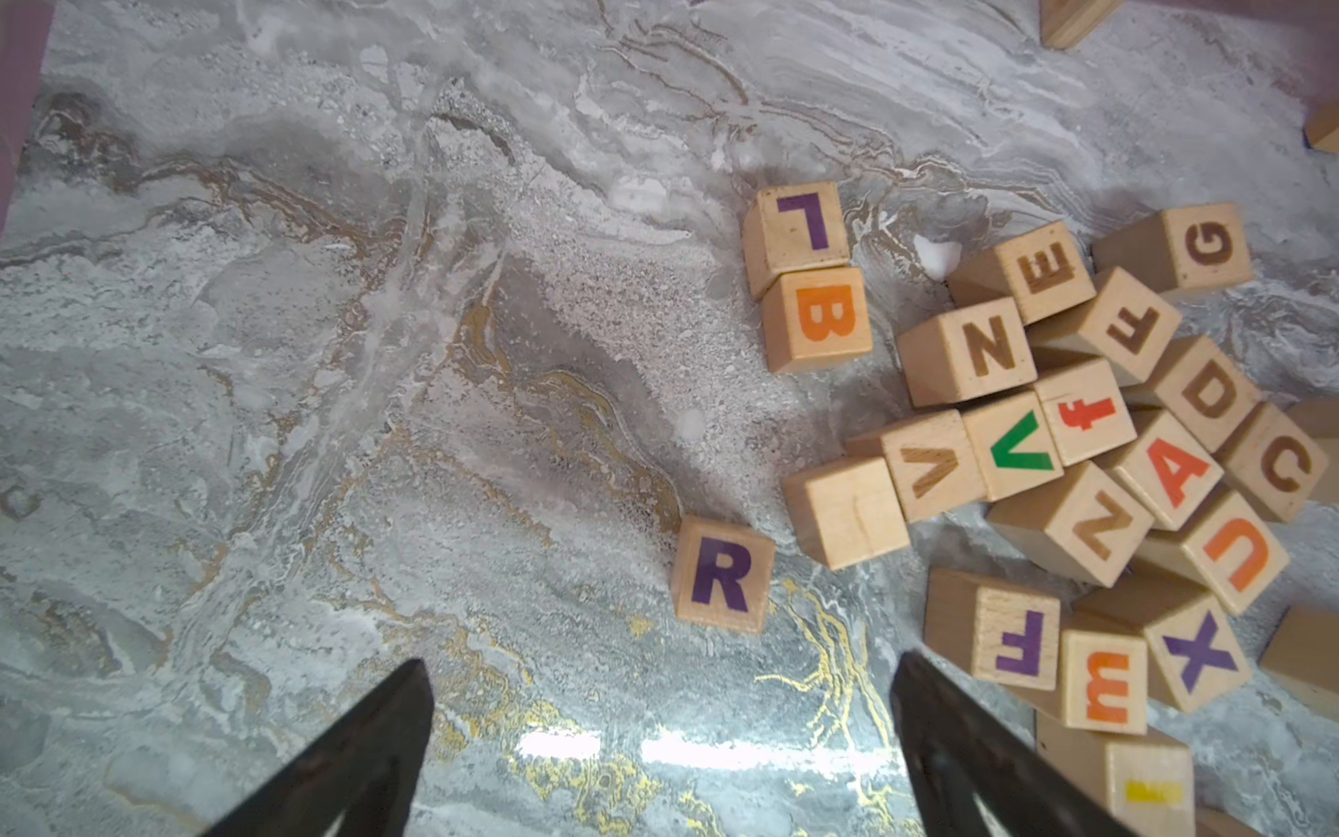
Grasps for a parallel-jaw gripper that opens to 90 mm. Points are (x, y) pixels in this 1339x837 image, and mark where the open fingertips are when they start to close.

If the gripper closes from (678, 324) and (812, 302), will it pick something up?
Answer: No

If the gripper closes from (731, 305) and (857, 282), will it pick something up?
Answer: Yes

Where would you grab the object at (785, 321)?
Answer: [[718, 321], [875, 288]]

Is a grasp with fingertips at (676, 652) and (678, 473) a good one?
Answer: Yes

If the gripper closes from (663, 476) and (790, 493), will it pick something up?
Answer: No

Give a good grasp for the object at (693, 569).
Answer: [[644, 551], [784, 578]]

